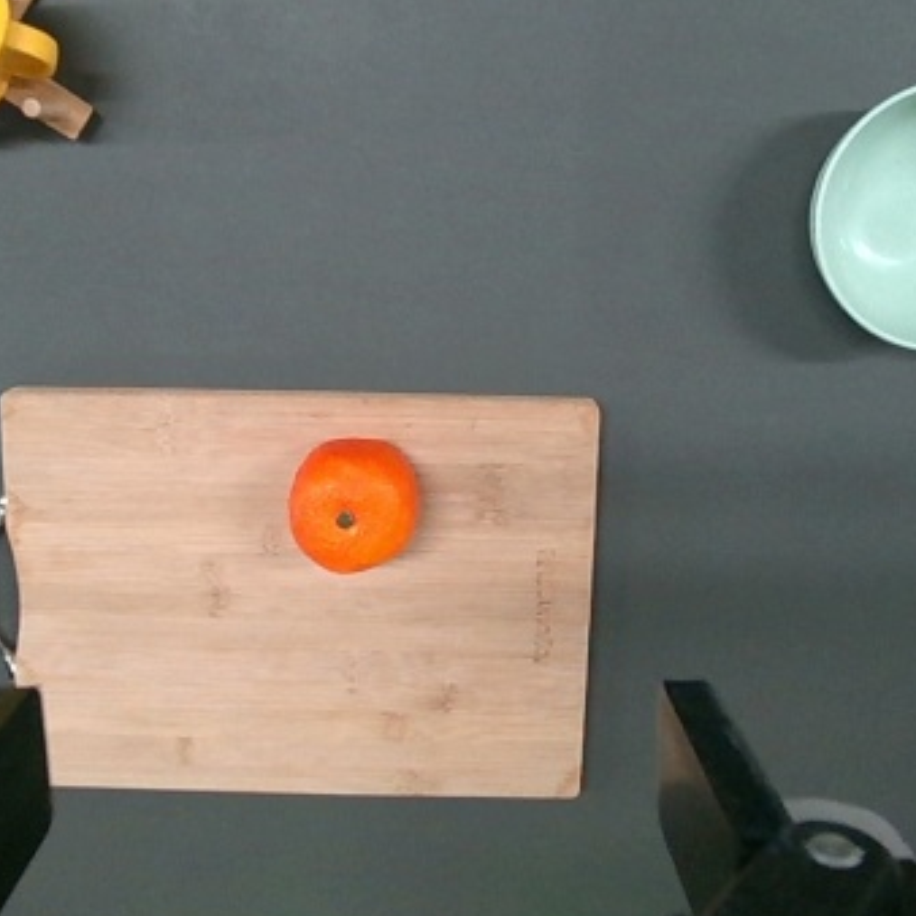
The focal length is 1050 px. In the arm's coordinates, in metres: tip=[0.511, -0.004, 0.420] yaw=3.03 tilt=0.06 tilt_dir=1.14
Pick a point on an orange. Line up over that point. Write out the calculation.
Orange: at (356, 491)
Where the gripper would land: (419, 355)
Gap right in the image ≈ -0.032 m
Gap up in the image ≈ -0.060 m
Image right, in the arm's axes = (cos(yaw), sin(yaw)) = (cos(3.03), sin(3.03)) = (-0.994, 0.111)
Image up, in the arm's axes = (-sin(yaw), cos(yaw)) = (-0.111, -0.994)
Move = gap right × image right + gap up × image up = -0.032 × (-0.994, 0.111) + (-0.060) × (-0.111, -0.994) = (0.038, 0.056) m
New position = tip + move = (0.511, -0.004) + (0.038, 0.056) = (0.549, 0.052) m
Distance to move = √(0.038² + 0.056²) = 0.068 m
Lined up to begin with (within 0.02 m)? 0.068 ≥ 0.02, so no
